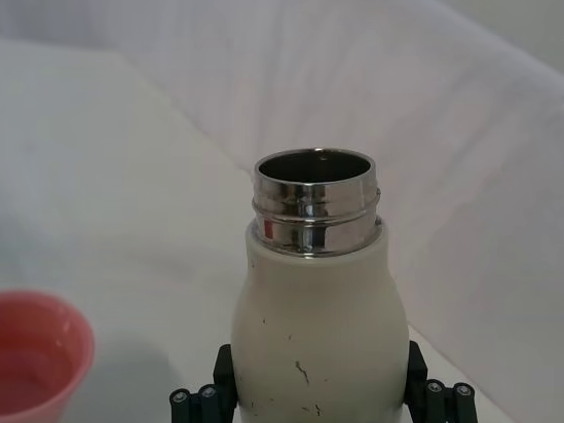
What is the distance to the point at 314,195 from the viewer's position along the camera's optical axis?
4.68 inches

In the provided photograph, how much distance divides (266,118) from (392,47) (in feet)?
0.641

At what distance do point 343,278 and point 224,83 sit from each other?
52.7cm

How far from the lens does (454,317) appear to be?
45.7 cm

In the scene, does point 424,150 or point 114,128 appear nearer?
point 424,150

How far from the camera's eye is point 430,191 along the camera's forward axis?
447mm

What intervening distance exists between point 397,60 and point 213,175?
11.24 inches

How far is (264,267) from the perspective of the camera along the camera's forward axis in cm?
12.9

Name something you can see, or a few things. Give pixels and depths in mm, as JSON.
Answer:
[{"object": "cup lid", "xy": [21, 384], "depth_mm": 241}]

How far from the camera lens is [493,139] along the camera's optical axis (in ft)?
1.308

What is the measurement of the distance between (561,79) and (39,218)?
498mm

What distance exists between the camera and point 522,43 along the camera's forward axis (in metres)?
0.438

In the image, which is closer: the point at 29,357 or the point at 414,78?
the point at 29,357

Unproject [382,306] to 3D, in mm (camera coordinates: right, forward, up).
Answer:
(34, 134, -32)

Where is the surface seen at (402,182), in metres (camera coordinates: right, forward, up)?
(0.140, 0.466, 0.034)

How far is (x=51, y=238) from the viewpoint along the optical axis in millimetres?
367

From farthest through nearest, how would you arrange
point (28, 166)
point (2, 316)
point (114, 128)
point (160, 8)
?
point (160, 8)
point (114, 128)
point (28, 166)
point (2, 316)

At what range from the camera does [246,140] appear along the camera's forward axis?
59.6 cm
